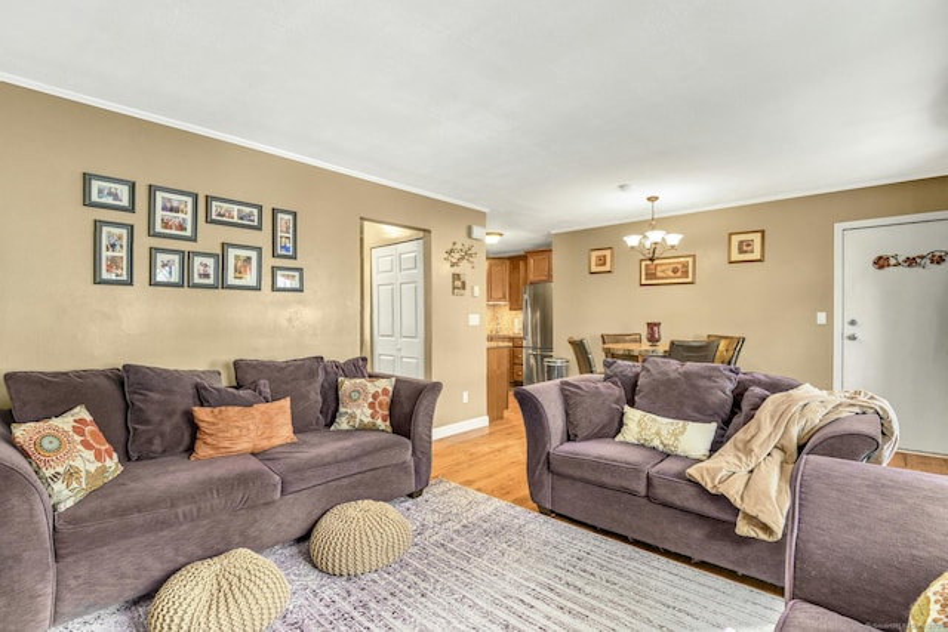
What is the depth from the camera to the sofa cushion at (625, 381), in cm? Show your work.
Edge pixels: (628, 361), (628, 404)
Actual size across the view: about 29.0 cm
Size in pixels = 404 - 361 = 43 px
Focal length: about 460 px
Distance from the camera = focal length * actual size / size in pixels = 460 * 29.0 / 43 = 310.2 cm
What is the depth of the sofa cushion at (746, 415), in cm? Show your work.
Edge pixels: (763, 388), (722, 443)
Actual size across the view: about 35.9 cm
Size in pixels = sqrt((763 - 722)^2 + (443 - 388)^2) = 69 px
Distance from the camera = focal length * actual size / size in pixels = 460 * 35.9 / 69 = 239.3 cm
